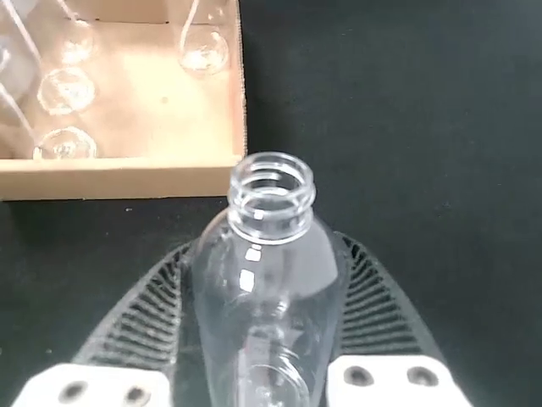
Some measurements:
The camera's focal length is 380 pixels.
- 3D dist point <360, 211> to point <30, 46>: 259mm.
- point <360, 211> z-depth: 261mm.
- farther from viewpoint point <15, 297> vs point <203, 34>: Point <203, 34>.
